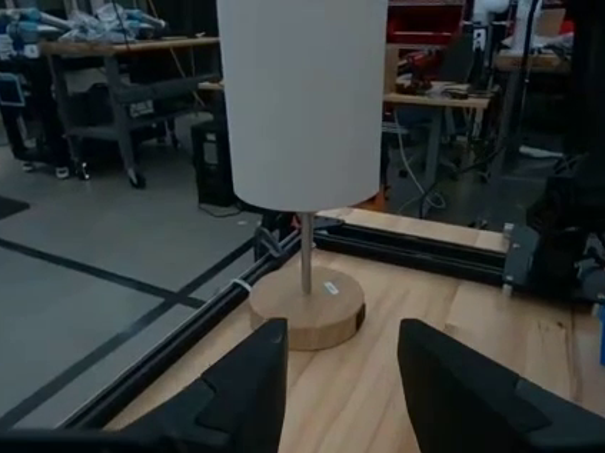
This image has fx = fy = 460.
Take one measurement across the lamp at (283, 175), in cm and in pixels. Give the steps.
Actual size ≈ 14.4 cm
Opposite edges: (233, 175), (378, 175)
Size in the image = 378 − 233 = 145 px
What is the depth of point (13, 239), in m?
2.772
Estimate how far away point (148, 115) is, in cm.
374.2
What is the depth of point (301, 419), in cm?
43.2
